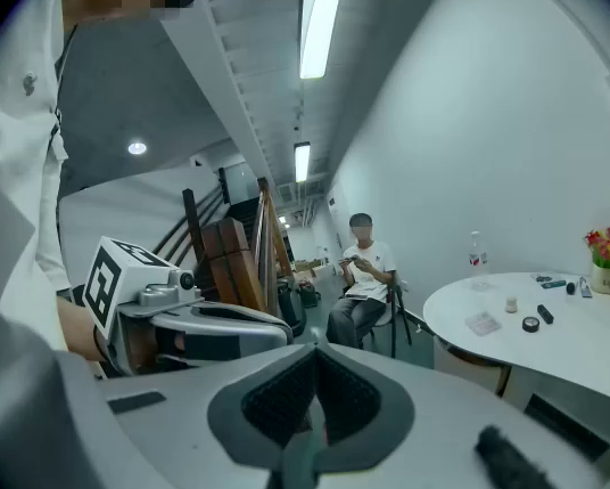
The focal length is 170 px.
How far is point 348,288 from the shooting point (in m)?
1.501

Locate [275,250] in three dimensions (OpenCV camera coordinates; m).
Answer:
(-0.490, 0.093, 2.888)

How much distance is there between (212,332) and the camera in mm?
103

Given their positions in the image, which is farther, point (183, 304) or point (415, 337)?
point (415, 337)

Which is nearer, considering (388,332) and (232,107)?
(232,107)

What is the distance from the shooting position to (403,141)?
1.104 m

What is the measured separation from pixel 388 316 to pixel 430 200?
88.9 centimetres

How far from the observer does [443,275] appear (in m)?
1.022

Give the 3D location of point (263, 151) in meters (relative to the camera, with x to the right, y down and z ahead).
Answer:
(-0.646, -1.435, 2.482)

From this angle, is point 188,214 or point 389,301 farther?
point 188,214

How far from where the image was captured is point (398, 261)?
1.657 meters

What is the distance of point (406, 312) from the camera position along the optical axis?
1.634 m

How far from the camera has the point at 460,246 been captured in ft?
2.713

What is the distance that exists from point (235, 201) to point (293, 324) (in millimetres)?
4105

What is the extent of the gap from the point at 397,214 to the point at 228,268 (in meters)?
1.471

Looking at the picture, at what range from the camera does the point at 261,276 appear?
1255 millimetres

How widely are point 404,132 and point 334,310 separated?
1.382 m

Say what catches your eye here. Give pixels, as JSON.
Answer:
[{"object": "table", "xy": [598, 339]}]
